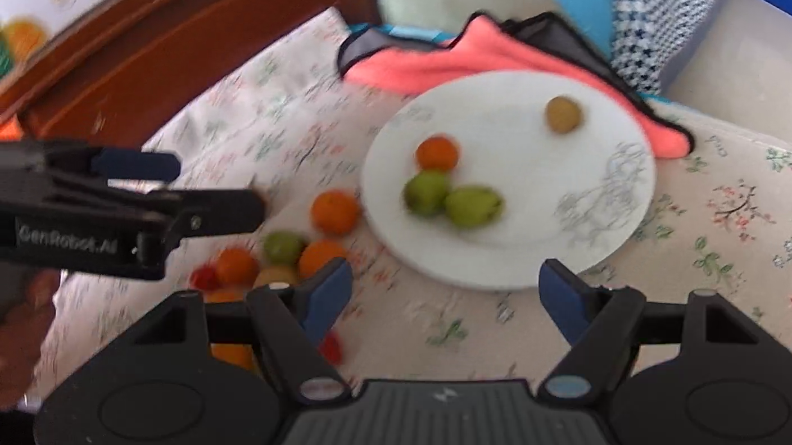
[request] If this photo were flipped top to bottom, would the green fruit at (473, 206) appear to the left or right of the orange at (335, 209)?
[reply] right
[request] If the column index for the orange at (335, 209) were accidentally copied from the green fruit at (473, 206), would it be too large or too small, with columns numbered left to right?
[reply] too large
[request] Would the test x > width / 2 evaluate to true for the white plate at (579, 191)?
[reply] yes
[request] If I flick the white plate at (579, 191) sideways toward whichever left-or-right border of the image is closest, does it go left or right?
[reply] right
